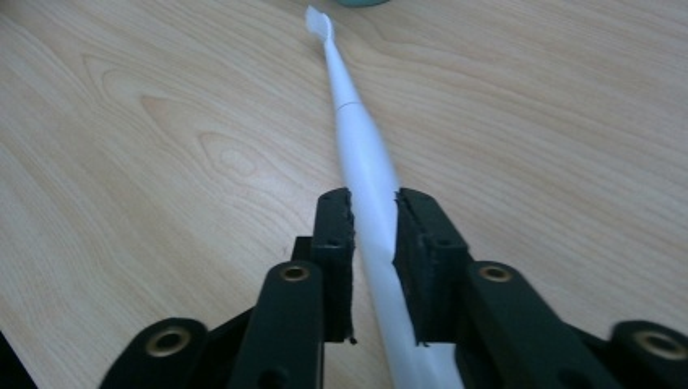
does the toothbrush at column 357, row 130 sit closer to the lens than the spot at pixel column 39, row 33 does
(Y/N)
Y.
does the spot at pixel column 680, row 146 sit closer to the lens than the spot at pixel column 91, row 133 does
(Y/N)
Y.
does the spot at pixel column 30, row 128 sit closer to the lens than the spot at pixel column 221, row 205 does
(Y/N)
N.
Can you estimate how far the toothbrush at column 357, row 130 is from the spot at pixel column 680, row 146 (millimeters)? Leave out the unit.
153
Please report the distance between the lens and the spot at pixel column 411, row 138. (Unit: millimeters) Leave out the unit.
185
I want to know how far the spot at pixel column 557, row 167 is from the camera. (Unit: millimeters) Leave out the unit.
168
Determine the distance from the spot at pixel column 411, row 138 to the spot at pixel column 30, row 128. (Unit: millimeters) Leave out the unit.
235
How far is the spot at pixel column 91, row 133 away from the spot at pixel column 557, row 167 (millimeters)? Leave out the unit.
260
